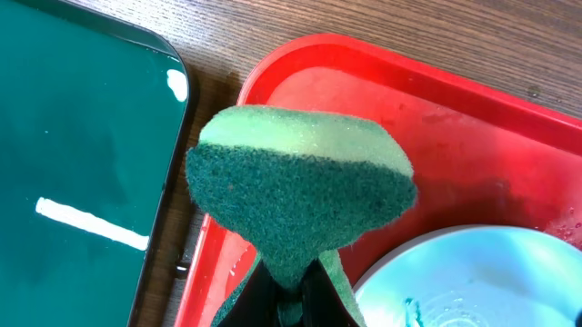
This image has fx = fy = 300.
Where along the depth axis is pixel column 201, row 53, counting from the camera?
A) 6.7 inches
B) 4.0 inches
A) 6.7 inches
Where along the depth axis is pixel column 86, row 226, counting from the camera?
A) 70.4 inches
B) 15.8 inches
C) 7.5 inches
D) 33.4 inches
C) 7.5 inches
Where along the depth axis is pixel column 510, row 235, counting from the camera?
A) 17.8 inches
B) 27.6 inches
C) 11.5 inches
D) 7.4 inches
D) 7.4 inches
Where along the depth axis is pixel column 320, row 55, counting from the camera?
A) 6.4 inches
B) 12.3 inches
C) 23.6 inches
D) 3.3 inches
A) 6.4 inches
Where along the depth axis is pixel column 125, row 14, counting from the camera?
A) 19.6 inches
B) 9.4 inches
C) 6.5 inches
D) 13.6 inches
C) 6.5 inches
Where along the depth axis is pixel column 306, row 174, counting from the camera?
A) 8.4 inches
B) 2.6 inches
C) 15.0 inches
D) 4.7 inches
B) 2.6 inches
